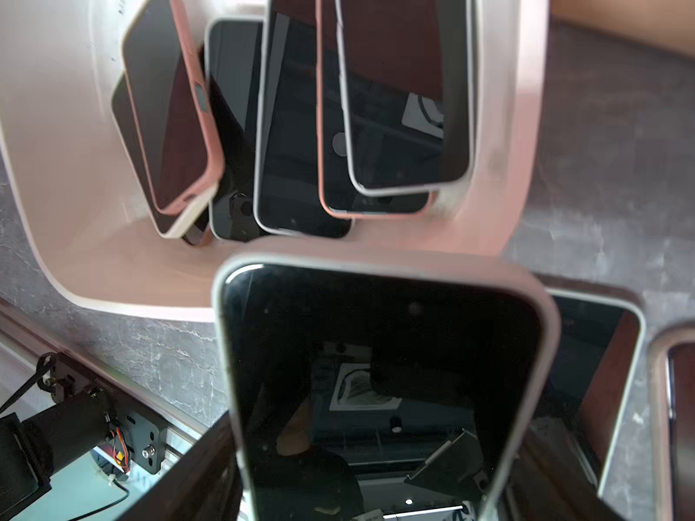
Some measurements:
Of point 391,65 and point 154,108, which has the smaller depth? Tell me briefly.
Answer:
Closer: point 391,65
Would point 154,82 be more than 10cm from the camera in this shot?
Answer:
Yes.
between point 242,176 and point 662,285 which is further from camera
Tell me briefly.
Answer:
Point 242,176, I'd say.
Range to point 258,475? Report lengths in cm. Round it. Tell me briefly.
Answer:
9cm, roughly.
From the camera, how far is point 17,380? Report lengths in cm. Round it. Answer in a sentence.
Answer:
The depth is 47cm.
